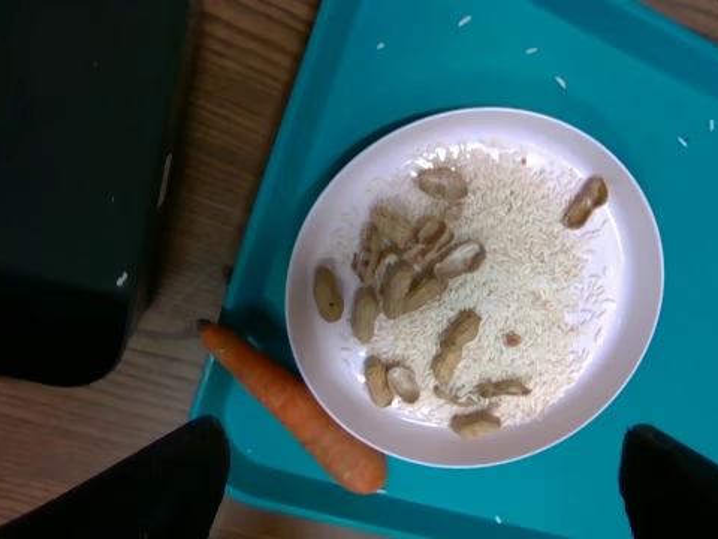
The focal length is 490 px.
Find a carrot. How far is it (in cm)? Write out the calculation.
Location: (353, 463)
Edge pixels: (198, 322), (380, 487)
Size in pixels = √((380 − 198)² + (487 − 322)²) = 246 px
True size ≈ 12.4 cm
Distance = focal length × true size / size in pixels = 490 × 12.4 / 246 = 24.7 cm
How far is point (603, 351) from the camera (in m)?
0.266
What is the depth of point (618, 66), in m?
0.228
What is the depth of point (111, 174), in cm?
21.6
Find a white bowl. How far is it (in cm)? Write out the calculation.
Location: (427, 443)
Edge pixels: (287, 287), (661, 287)
Size in pixels = 661 − 287 = 374 px
True size ≈ 18.4 cm
Distance = focal length × true size / size in pixels = 490 × 18.4 / 374 = 24.1 cm
